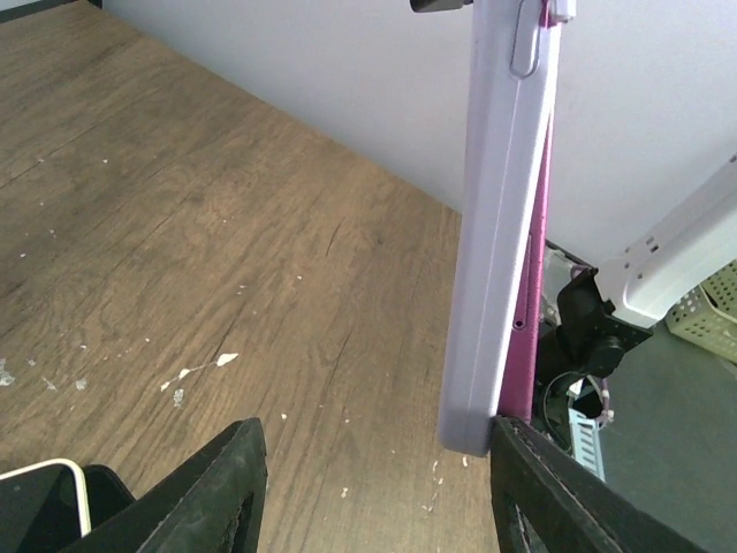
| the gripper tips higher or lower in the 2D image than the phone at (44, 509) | higher |
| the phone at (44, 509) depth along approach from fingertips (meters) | 0.10 |
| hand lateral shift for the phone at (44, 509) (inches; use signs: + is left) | +7 |
